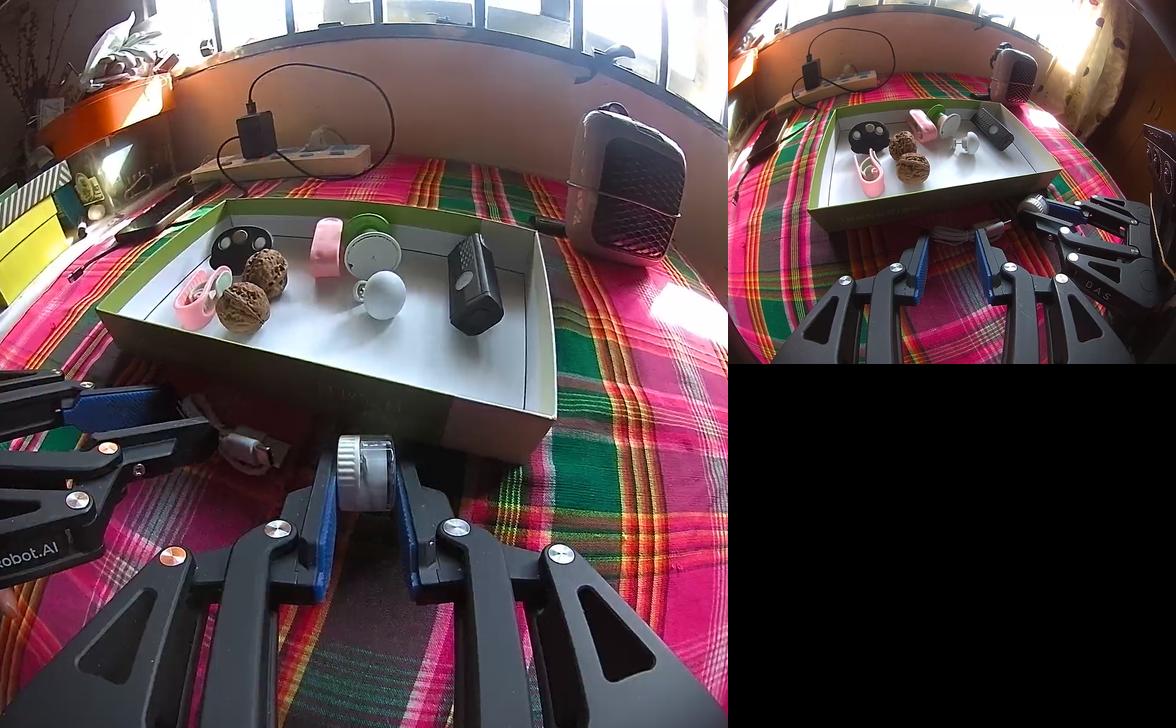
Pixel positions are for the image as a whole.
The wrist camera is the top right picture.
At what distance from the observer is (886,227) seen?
5.01 inches

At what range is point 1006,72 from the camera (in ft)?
0.857

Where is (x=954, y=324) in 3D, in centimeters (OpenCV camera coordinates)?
(0.2, 9.2, 9.2)

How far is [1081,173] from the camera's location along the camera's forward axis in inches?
9.54

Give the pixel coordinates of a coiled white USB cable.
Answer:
(966, 231)

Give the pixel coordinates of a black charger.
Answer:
[812, 73]

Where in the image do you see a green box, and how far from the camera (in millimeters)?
(902,209), 118 millimeters

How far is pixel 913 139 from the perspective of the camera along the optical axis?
157mm

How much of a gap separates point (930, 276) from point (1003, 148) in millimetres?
176

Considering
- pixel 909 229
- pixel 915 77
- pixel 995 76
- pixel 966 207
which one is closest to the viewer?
pixel 909 229

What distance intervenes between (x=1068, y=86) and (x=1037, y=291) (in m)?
0.793

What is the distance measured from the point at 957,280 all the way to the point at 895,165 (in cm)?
12.1

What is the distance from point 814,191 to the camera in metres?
0.097

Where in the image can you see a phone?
[767, 140]

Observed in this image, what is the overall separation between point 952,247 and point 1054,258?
4.03 inches

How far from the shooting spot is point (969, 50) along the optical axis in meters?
0.401

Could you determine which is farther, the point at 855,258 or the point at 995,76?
the point at 995,76

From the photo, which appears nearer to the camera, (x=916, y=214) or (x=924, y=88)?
(x=916, y=214)

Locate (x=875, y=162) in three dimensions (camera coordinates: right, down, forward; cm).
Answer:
(-6.7, -2.4, 14.0)

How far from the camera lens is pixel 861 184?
132mm

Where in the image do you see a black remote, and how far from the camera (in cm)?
(993, 128), 21.1 cm

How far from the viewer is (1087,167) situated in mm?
262
